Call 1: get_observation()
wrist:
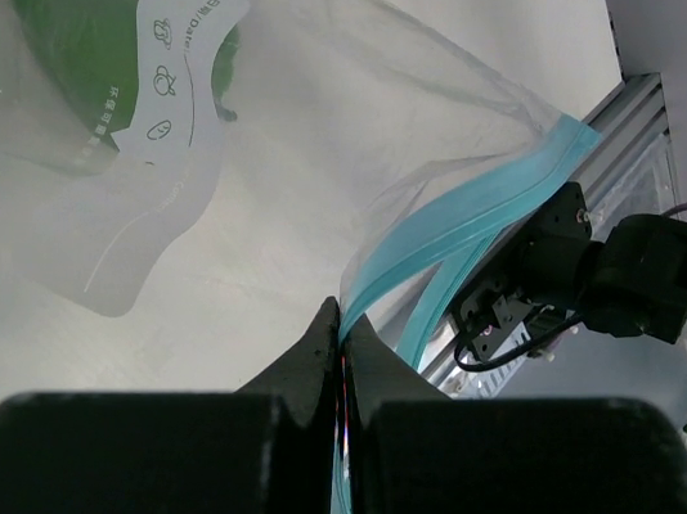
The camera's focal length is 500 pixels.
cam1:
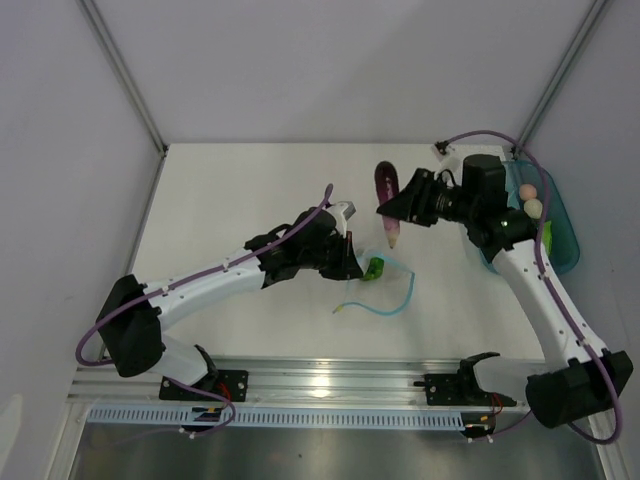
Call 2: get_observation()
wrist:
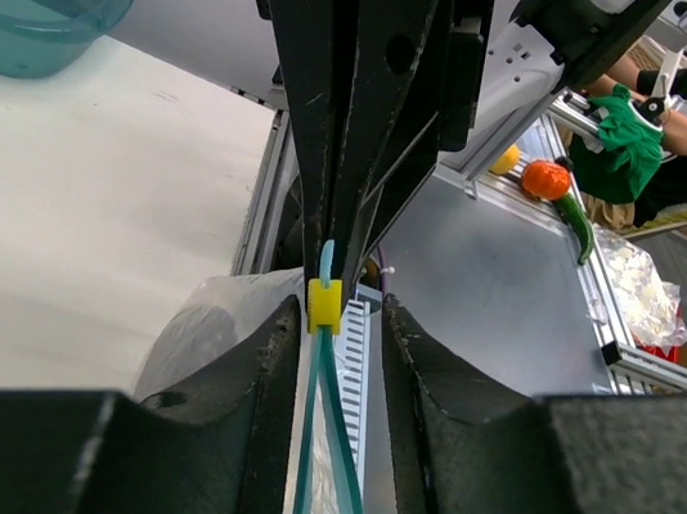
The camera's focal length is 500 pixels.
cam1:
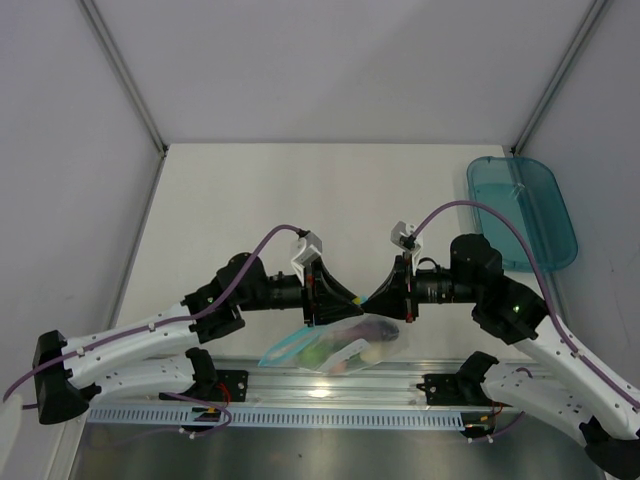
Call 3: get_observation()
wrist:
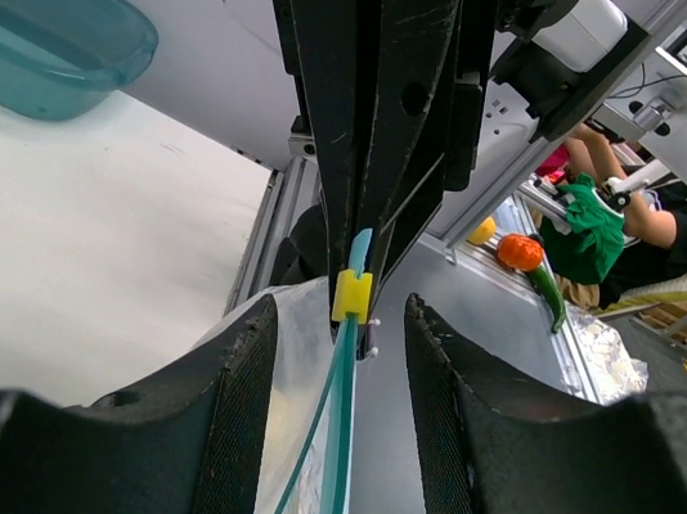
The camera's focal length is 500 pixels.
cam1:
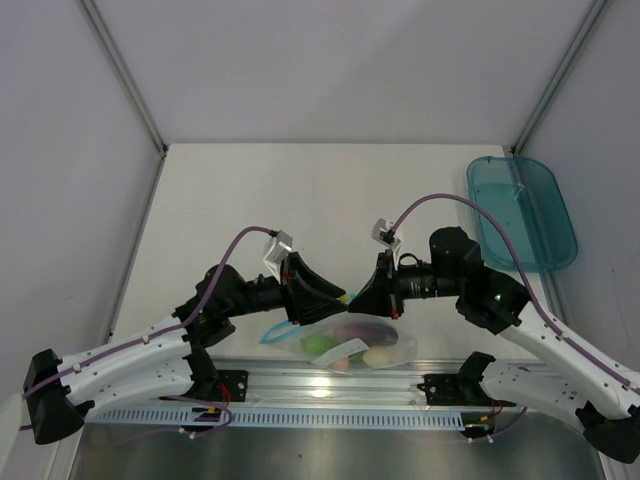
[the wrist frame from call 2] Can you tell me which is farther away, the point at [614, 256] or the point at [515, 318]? point at [614, 256]
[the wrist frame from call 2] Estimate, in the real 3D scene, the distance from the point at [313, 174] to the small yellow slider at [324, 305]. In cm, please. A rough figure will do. 4
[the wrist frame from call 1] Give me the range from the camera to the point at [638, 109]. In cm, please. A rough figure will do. 56
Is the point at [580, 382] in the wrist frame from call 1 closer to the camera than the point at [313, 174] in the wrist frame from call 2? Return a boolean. False
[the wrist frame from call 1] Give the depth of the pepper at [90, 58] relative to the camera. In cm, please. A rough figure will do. 24
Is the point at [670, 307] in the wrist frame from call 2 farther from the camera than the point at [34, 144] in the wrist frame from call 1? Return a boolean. True
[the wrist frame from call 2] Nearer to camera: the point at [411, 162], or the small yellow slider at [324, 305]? small yellow slider at [324, 305]
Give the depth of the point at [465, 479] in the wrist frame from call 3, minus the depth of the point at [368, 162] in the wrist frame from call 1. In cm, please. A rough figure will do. -27
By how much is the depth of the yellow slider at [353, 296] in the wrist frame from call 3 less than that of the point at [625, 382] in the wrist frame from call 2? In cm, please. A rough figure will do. 54
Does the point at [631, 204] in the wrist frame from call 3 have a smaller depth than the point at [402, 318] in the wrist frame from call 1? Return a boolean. False
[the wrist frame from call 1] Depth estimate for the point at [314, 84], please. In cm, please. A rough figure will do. 32
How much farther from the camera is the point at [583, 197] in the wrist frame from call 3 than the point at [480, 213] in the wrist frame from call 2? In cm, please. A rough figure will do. 58
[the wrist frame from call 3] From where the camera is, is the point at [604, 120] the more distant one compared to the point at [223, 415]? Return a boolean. True
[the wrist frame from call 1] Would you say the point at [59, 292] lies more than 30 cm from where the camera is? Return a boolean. False
